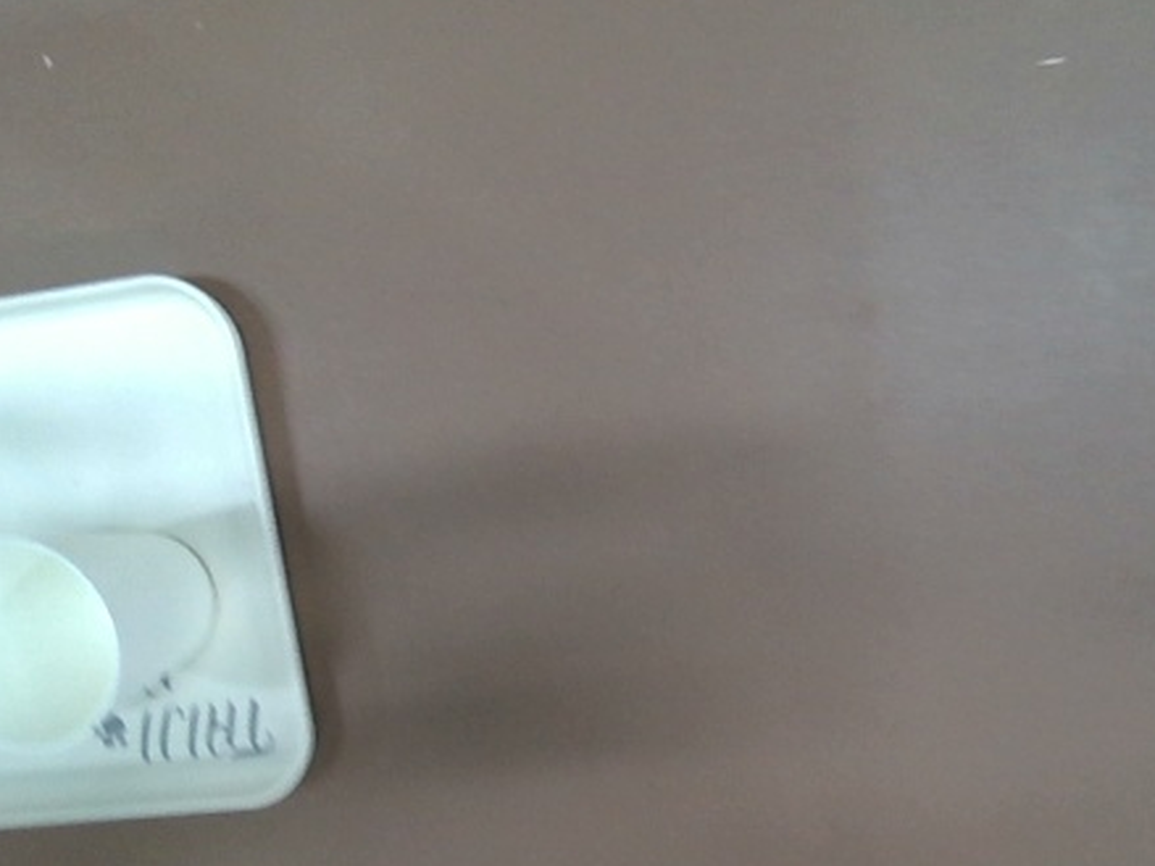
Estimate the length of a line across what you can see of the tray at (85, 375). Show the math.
Actual span ≈ 22.7 cm
Edge pixels: (28, 296), (71, 821)
Apparent span = √((71 - 28)² + (821 - 296)²) = 527 px
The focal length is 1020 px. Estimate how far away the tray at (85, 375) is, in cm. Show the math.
Distance = focal length · actual span / apparent span = 1020 · 22.7 / 527 = 43.9 cm
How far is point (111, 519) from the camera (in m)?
0.426
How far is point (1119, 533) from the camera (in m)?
0.385
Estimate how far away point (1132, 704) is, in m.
0.395
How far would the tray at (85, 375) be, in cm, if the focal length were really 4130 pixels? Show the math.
Distance = focal length · actual span / apparent span = 4130 · 22.7 / 527 = 177.9 cm
